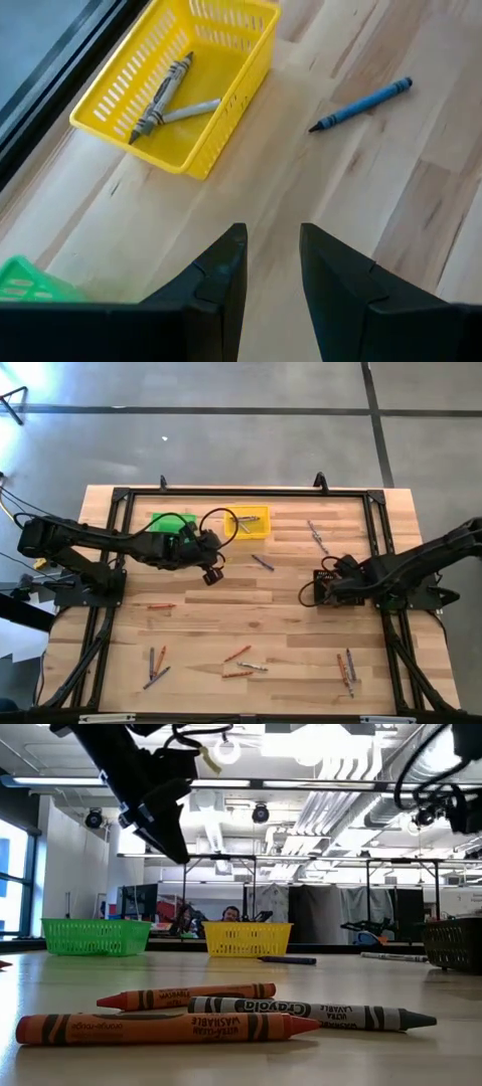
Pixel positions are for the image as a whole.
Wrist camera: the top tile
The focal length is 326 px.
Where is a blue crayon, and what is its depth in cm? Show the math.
Location: (359, 103)
Opposite edges: (309, 132), (412, 80)
Size in pixels = sqrt((412 - 309)^2 + (132 - 80)^2) = 115 px
Physical size ≈ 9.3 cm
Depth = focal length * physical size / size in pixels = 326 * 9.3 / 115 = 26.4 cm
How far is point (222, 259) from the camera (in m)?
0.076
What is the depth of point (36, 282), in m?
0.238
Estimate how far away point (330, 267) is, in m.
0.075
